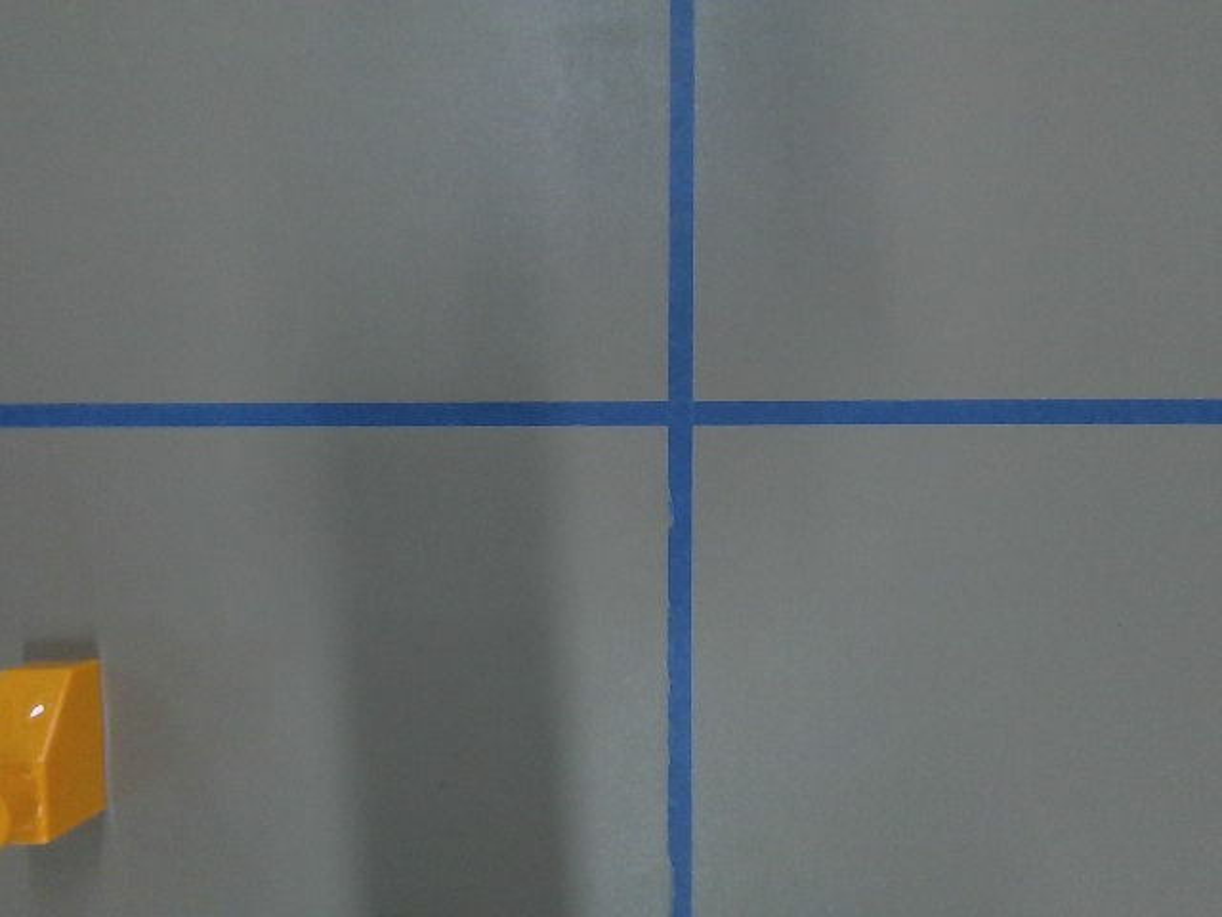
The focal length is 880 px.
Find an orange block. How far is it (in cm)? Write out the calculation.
Pixel: (52, 725)
Edge pixels: (53, 663), (53, 839)
Apparent size = 839 − 663 = 176 px
Real size ≈ 6.7 cm
Depth = focal length × real size / apparent size = 880 × 6.7 / 176 = 33.5 cm
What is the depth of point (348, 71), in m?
0.366
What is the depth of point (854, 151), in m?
0.359
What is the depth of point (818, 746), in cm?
36.0
